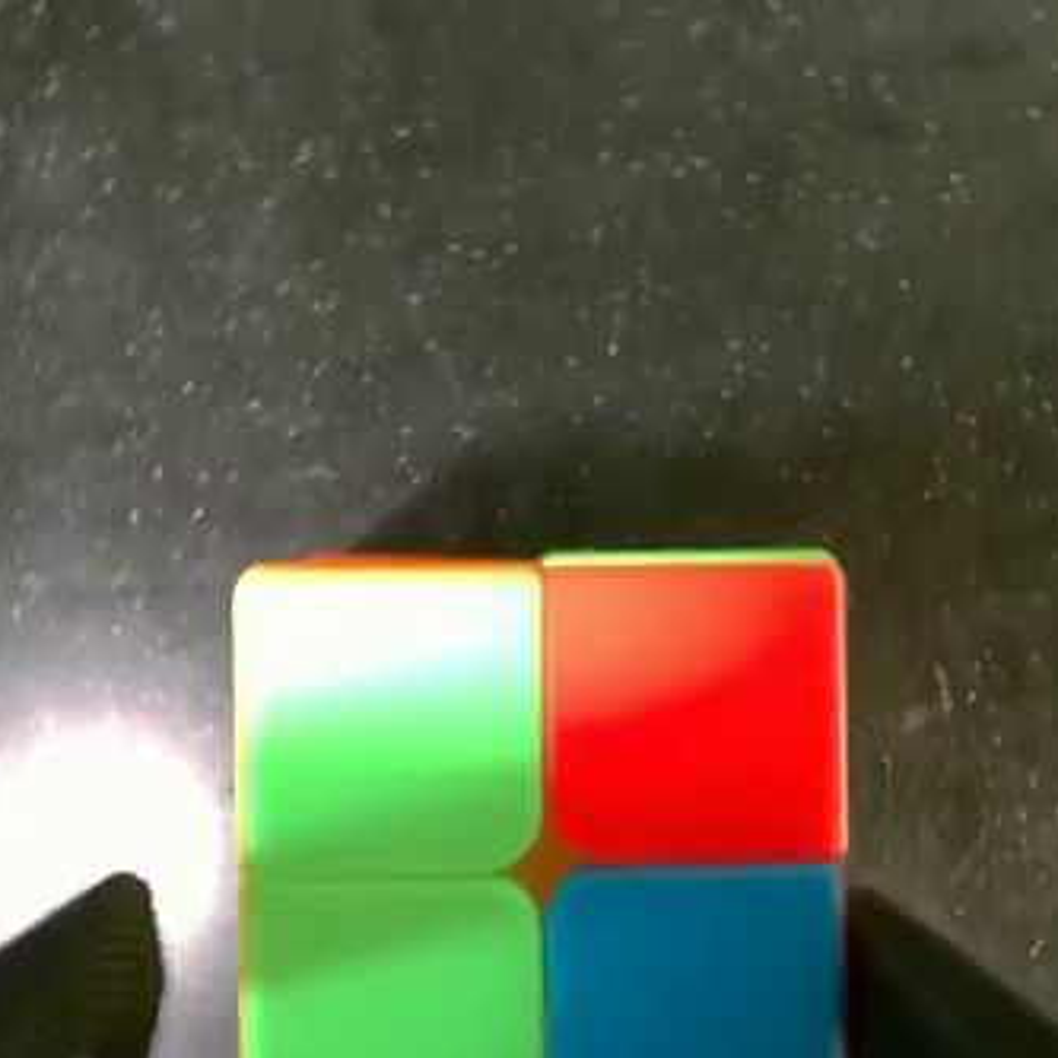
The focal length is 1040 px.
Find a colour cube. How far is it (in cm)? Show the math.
Position in the image: (544, 729)
Endpoints: (239, 846), (843, 846)
Size in pixels = 843 - 239 = 604 px
Actual size ~ 4.9 cm
Depth = focal length * actual size / size in pixels = 1040 * 4.9 / 604 = 8.4 cm
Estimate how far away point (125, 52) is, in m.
0.135
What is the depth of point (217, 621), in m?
0.135
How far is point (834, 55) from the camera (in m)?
0.135
